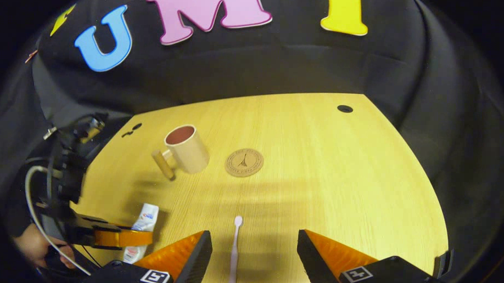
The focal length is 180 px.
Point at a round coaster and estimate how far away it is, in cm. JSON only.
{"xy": [246, 160], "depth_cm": 41.0}
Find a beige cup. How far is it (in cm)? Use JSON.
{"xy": [187, 161], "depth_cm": 38.3}
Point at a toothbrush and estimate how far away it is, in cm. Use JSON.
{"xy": [238, 218], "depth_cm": 29.9}
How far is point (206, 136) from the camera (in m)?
0.516
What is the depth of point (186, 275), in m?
0.077
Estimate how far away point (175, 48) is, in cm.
44.5
